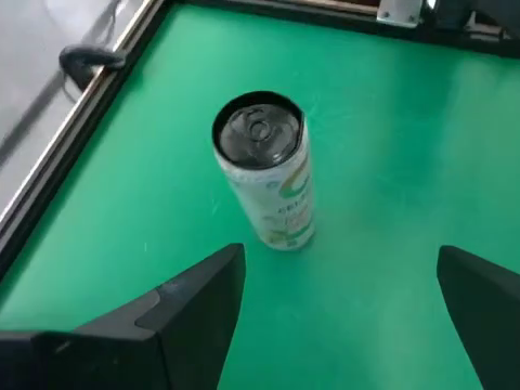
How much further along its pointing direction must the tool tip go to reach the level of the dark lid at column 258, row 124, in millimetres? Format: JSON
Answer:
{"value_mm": 111}
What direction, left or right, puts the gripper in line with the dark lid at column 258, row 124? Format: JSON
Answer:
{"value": "left"}
